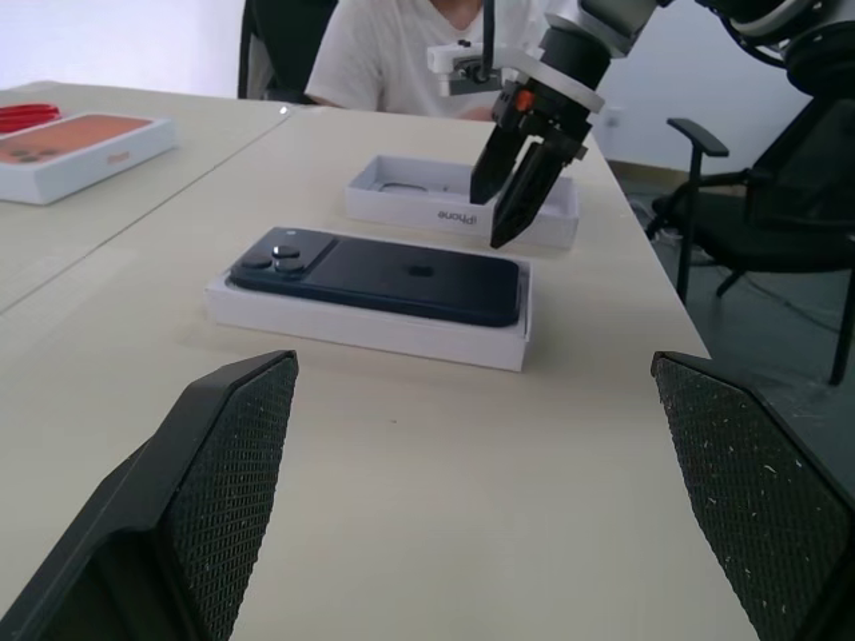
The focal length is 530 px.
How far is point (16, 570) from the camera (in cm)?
16.9
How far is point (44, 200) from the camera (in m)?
0.402
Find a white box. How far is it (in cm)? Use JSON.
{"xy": [384, 194], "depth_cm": 40.6}
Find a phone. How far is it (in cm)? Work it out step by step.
Location: (301, 263)
Edge pixels: (243, 255), (520, 296)
Apparent span = sqrt((520 - 243)**2 + (296 - 255)**2) = 280 px
Physical span ~ 15.5 cm
Depth = focal length * physical span / apparent span = 530 * 15.5 / 280 = 29.3 cm
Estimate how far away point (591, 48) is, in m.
0.322
